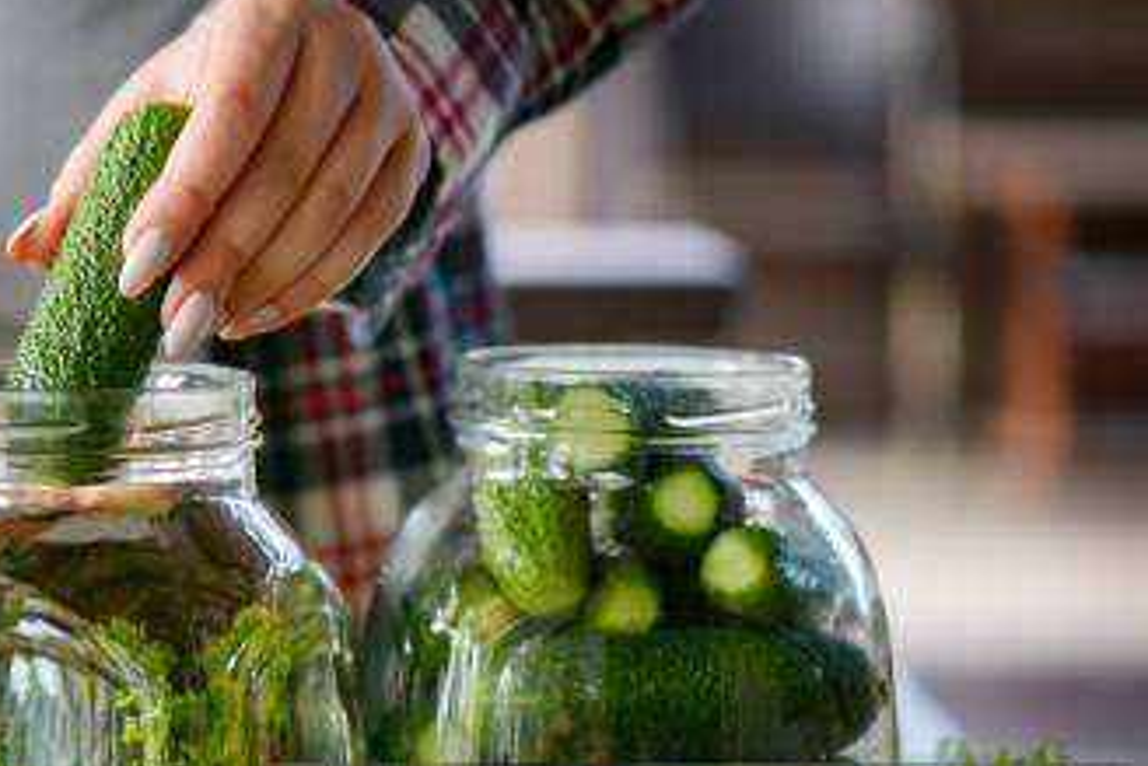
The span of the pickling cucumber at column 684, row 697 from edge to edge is 0.04 meters.
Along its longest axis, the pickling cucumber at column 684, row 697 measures 0.11 meters.
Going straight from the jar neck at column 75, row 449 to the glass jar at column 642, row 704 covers 0.19 meters.
